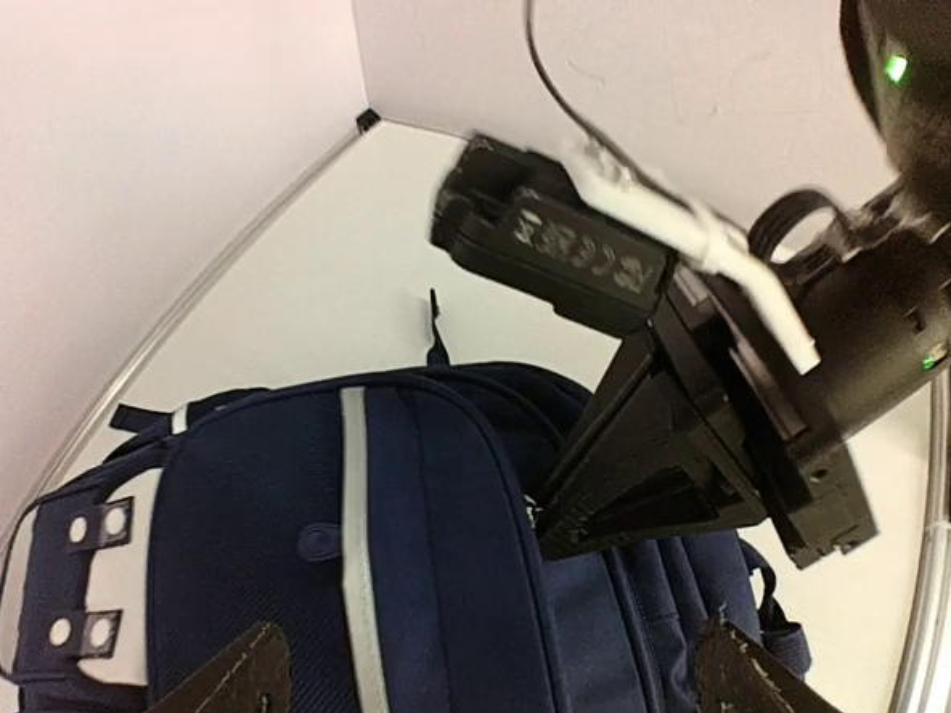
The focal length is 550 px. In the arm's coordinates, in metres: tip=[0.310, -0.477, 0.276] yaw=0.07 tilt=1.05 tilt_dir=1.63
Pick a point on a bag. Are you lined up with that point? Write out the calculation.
Bag: pixel (351, 513)
Where the gripper would land if lowered straight down: (498, 674)
Offset right in the picture ~ -0.051 m
Offset up in the picture ~ 0.054 m
Picture right, in the arm's axes = (cos(yaw), sin(yaw)) = (cos(0.07), sin(0.07)) = (0.998, 0.070)
Picture up, in the arm's axes = (-sin(yaw), cos(yaw)) = (-0.070, 0.998)
Move = offset right * picture right + offset up * picture up = -0.051 * (0.998, 0.070) + 0.054 * (-0.070, 0.998) = (-0.055, 0.050) m
New position = tip + move = (0.310, -0.477) + (-0.055, 0.050) = (0.255, -0.427) m
Length of the move = sqrt((-0.055)**2 + 0.050**2) = 0.074 m
Lined up (within 0.02 m)? 0.074 >= 0.02, so no
